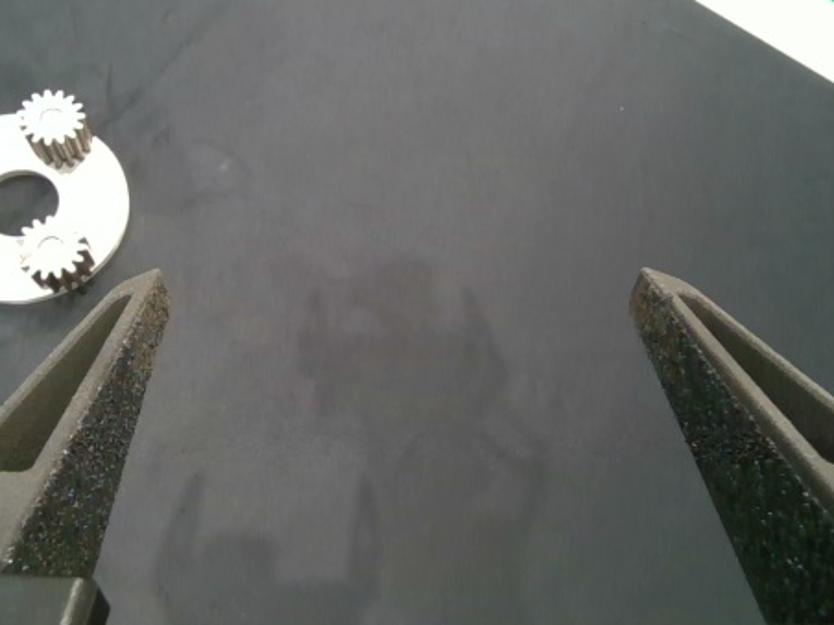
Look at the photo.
Q1. In the real world, how wide is the gear at (54, 124)? Answer in millimetres. Format: JSON
A1. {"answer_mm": 38}

Q2. how far away is the gear at (54, 124) from the camera in this shot
Answer in millimetres. Format: JSON
A2. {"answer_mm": 386}

